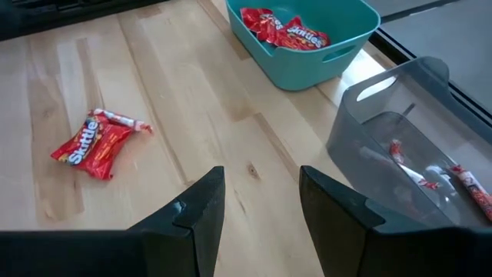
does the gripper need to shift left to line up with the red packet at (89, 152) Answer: Yep.
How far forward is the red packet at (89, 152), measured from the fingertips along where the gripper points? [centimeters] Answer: 14.7 cm.
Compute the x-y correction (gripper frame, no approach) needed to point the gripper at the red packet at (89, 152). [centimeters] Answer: Left by 17.6 cm; down by 5.3 cm.
